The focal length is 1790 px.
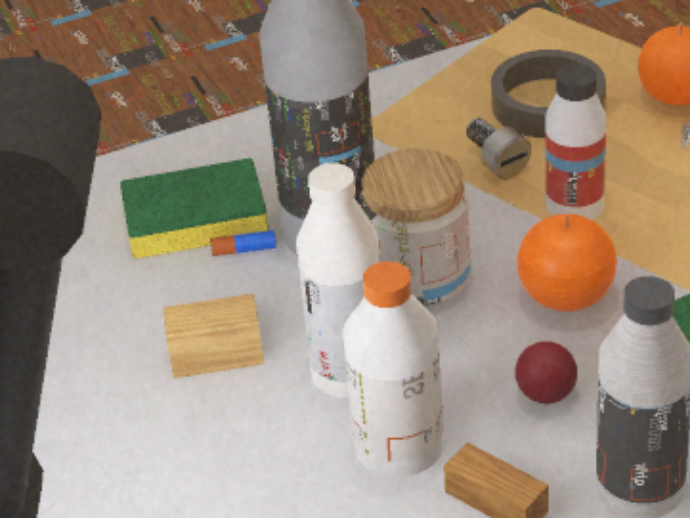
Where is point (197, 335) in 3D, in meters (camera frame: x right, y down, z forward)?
(-0.104, 0.054, 1.263)

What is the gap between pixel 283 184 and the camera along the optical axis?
1343 mm

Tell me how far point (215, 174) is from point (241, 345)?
197 mm

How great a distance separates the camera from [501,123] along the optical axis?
58.72 inches

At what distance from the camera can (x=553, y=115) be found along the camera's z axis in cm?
134.0

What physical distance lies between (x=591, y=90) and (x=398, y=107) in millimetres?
242

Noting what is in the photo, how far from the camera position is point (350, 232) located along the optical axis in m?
1.176

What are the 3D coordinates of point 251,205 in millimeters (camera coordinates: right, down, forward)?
(-73, -42, 1388)

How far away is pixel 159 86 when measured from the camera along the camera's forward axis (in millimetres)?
2903

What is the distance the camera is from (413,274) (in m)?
1.297

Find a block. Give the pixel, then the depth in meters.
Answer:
(495, 488), 1.149 meters

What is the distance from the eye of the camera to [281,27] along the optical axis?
1.253m

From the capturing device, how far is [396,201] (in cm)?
126.9

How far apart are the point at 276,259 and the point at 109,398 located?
18.4 centimetres

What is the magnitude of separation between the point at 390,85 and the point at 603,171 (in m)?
0.253
